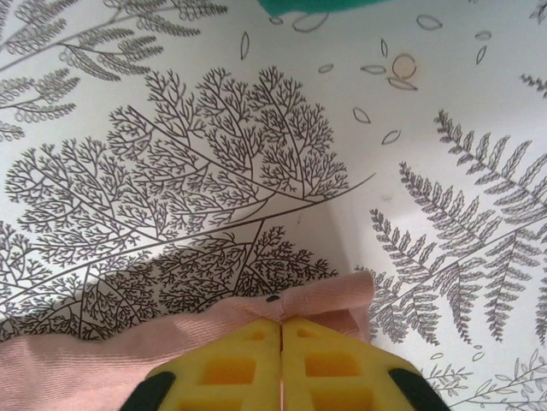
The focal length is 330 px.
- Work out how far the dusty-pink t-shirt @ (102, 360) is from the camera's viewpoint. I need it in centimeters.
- 11.1 centimeters
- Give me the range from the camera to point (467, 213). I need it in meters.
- 0.116 meters
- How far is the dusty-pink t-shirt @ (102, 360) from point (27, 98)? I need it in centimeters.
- 8.6 centimeters
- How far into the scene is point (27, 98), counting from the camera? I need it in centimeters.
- 9.9 centimeters
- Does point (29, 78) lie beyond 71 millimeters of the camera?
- Yep
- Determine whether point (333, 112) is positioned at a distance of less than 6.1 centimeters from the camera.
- Nope
